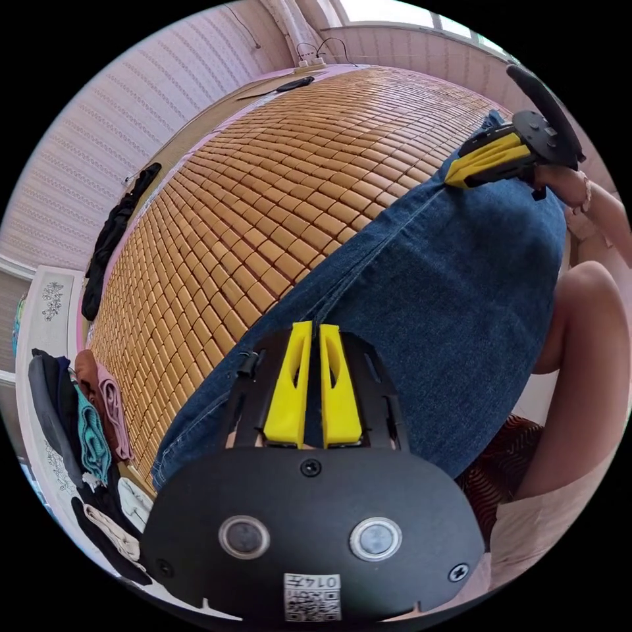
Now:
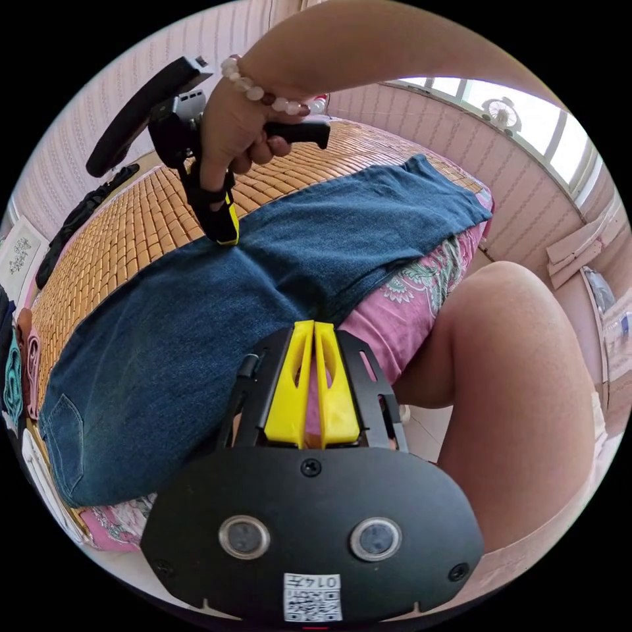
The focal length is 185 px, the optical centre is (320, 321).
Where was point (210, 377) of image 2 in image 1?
[445, 397]
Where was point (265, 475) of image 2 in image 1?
on the gripper
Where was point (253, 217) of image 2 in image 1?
[407, 203]
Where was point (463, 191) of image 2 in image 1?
out of view
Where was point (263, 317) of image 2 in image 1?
[474, 330]
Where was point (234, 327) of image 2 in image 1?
[455, 344]
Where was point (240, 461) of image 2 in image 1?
on the gripper
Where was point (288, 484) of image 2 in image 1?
on the gripper
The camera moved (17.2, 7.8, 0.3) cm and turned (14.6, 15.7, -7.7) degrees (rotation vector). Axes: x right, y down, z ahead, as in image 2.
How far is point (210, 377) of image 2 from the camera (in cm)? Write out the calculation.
Match in image 1: (445, 397)
Lens distortion: too large to triangulate
Depth by eye ≈ 15.1 cm
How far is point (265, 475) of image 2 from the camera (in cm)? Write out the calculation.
Match in image 1: it moves with the camera, so can't triangulate
Depth by eye ≈ 4.2 cm
